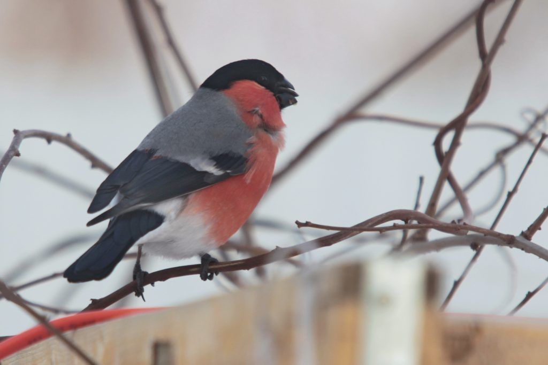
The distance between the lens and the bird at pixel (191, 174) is 0.577 m.
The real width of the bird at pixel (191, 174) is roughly 0.062 m.
